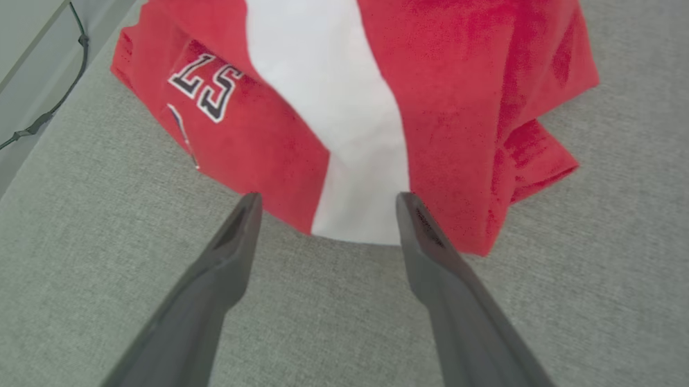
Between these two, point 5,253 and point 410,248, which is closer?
point 410,248

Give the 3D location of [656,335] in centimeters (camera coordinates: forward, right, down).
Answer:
(12.6, 11.3, 5.1)

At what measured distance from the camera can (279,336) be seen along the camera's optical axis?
0.139m

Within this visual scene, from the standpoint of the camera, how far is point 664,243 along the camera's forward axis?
0.132 metres

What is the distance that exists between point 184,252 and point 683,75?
0.239 metres

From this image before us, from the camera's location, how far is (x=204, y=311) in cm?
6.8

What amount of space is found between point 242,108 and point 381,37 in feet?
0.155

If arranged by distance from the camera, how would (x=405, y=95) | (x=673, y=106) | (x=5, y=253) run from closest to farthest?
1. (x=405, y=95)
2. (x=673, y=106)
3. (x=5, y=253)

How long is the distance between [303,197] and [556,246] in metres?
0.100

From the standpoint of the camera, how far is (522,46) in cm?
9.5

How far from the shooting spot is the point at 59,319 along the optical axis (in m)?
0.152

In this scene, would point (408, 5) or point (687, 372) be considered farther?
point (687, 372)

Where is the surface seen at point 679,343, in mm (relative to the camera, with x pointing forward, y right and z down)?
(125, 121, 54)

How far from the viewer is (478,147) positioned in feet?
0.308

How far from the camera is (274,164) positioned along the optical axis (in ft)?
0.356

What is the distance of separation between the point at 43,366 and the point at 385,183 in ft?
0.590

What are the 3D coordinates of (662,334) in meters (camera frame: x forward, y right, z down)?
(0.126, 0.115, 0.051)

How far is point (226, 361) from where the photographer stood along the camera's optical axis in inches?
5.48

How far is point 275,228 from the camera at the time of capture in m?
0.147

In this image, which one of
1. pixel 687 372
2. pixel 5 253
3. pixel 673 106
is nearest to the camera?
pixel 687 372

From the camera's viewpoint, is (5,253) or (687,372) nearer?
(687,372)

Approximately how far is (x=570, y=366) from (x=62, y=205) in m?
0.238

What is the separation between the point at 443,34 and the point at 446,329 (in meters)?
0.075
